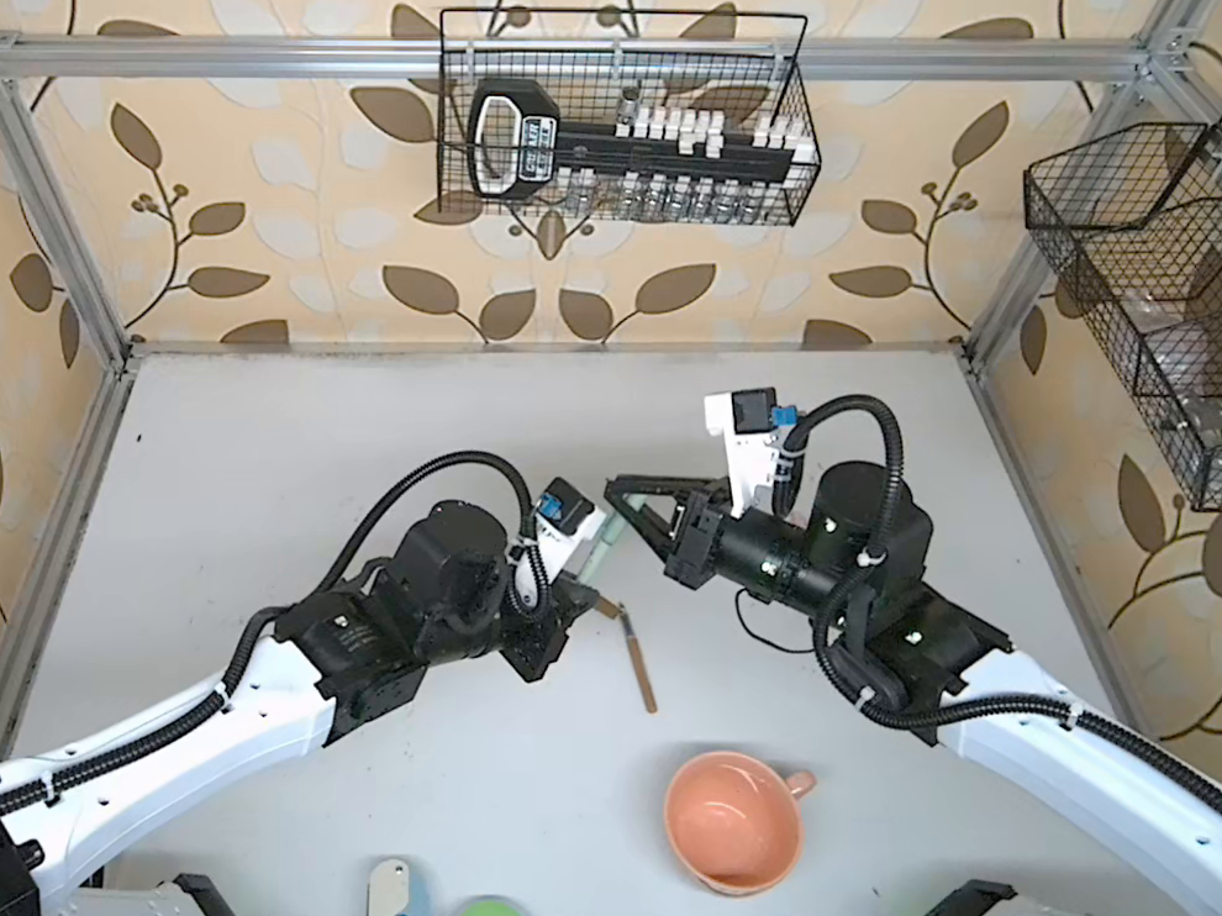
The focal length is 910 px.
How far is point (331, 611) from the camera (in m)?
0.581
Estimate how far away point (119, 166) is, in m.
1.047
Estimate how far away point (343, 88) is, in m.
0.975
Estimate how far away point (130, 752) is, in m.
0.468
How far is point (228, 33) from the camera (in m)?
0.931
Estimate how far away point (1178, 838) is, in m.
0.449
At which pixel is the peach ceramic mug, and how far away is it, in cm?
(738, 819), 83.2 cm
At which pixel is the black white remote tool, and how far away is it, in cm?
(517, 141), 84.4 cm
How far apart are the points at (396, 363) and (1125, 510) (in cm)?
87.1
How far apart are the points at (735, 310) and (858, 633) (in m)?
0.696
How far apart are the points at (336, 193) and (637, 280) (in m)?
0.397
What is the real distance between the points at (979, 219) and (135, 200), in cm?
101.7
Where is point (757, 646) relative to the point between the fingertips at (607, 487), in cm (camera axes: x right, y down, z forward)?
10.5, 11.6, -4.8
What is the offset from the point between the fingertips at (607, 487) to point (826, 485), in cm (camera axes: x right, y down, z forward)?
12.2, -0.8, -14.1
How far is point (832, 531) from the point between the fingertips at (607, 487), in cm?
20.0
